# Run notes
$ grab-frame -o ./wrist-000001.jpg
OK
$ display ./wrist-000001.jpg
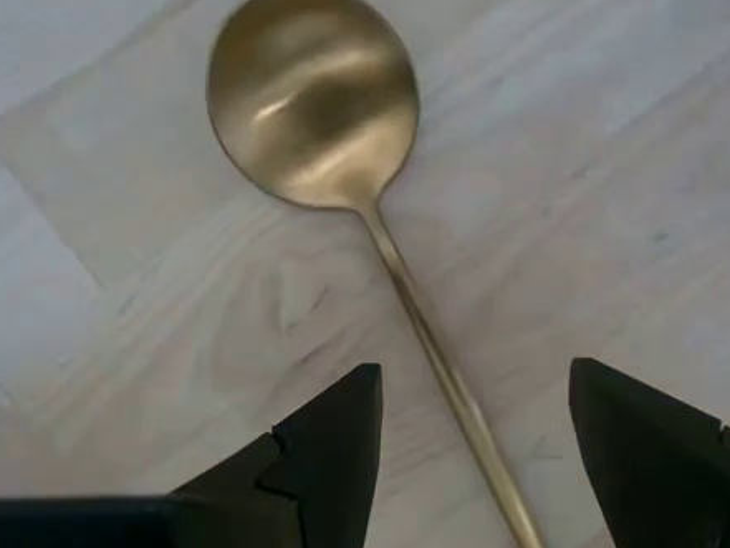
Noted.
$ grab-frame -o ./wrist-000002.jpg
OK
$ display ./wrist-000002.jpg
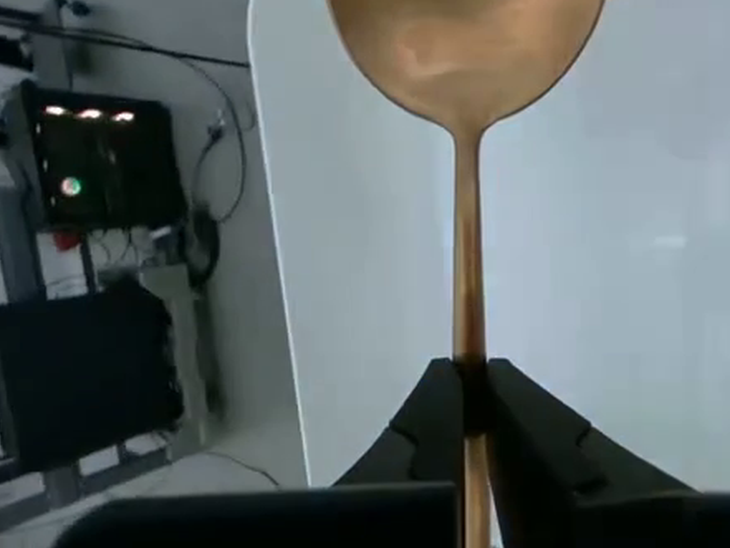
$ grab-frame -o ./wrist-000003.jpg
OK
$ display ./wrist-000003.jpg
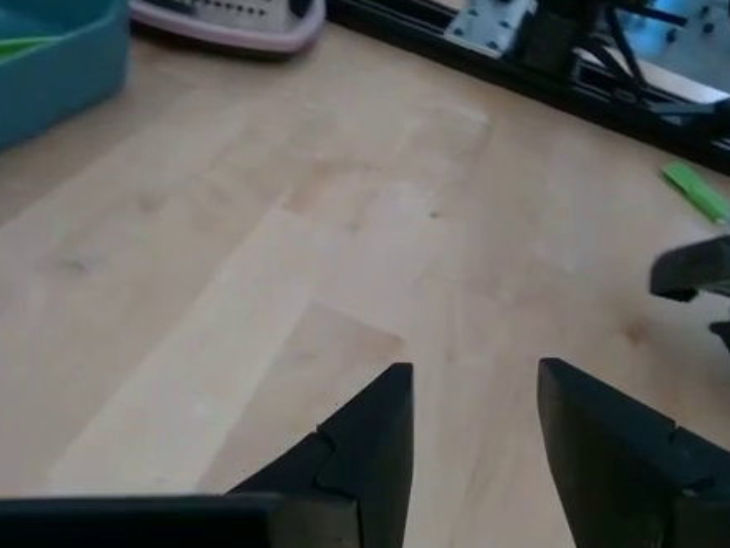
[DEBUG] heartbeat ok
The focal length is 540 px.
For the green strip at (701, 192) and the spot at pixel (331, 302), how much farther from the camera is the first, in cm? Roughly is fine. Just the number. 12
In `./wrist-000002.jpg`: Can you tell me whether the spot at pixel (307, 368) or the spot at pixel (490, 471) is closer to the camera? spot at pixel (490, 471)
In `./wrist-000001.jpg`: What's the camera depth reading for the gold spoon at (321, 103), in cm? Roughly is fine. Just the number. 13
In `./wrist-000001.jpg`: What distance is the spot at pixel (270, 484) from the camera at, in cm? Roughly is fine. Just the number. 6
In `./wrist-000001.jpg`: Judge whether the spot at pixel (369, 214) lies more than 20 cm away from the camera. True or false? False
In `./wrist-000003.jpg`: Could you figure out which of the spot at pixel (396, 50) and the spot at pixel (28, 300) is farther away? spot at pixel (396, 50)
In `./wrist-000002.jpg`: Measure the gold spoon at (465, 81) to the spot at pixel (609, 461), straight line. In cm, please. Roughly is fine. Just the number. 7
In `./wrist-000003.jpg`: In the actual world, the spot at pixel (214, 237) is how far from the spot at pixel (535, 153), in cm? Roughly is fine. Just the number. 24
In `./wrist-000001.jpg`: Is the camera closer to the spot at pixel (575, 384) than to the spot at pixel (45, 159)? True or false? True
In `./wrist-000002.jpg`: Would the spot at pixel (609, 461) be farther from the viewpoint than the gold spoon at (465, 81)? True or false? False
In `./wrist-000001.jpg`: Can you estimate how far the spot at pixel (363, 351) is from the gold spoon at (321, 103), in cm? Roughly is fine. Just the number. 7
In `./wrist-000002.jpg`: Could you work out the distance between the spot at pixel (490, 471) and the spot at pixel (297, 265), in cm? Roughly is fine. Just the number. 10
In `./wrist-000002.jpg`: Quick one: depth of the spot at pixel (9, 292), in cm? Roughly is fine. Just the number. 200
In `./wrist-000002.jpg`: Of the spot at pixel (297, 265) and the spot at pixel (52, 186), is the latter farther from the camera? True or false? True
